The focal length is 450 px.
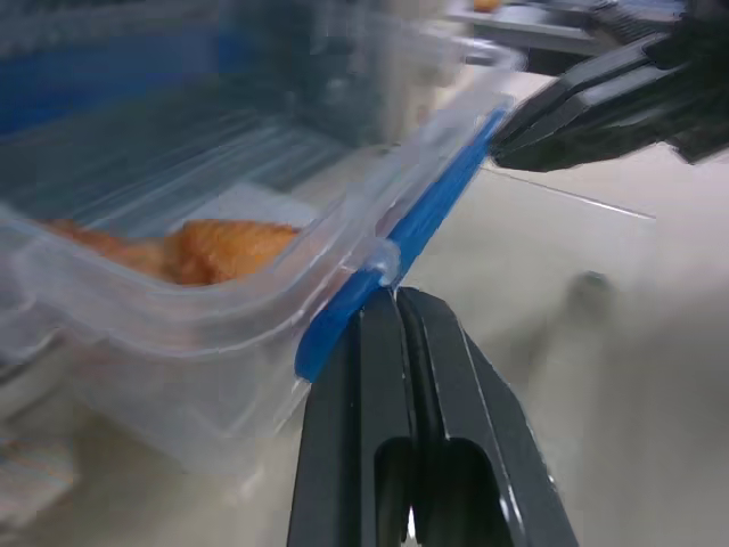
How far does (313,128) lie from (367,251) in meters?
0.214

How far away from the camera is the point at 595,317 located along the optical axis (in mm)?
191

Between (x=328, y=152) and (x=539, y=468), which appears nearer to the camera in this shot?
(x=539, y=468)

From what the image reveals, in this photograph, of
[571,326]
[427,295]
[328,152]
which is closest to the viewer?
[427,295]

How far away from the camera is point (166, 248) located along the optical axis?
163mm

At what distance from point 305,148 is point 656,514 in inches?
9.28

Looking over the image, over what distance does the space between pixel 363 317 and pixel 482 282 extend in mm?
139

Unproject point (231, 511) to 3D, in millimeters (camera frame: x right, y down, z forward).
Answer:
(-38, 67, 126)

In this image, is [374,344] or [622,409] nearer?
[374,344]

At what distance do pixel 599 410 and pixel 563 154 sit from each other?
0.295 feet

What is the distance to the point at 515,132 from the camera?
0.498ft

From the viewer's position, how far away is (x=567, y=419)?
0.153 m

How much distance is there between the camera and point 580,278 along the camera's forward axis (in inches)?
8.26

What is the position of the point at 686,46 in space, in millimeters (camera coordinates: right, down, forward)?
(98, -70, 136)

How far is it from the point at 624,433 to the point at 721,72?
117 millimetres

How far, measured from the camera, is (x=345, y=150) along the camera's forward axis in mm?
276

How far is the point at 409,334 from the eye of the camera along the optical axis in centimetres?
7.6

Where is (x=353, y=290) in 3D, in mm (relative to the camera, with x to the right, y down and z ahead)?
(-2, 3, 89)

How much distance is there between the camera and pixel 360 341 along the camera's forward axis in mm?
71

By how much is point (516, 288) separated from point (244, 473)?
136 millimetres

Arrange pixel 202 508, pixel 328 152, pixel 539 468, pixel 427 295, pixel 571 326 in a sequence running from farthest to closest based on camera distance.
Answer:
1. pixel 328 152
2. pixel 571 326
3. pixel 202 508
4. pixel 427 295
5. pixel 539 468

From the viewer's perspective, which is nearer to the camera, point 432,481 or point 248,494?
point 432,481

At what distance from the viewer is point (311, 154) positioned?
265 mm
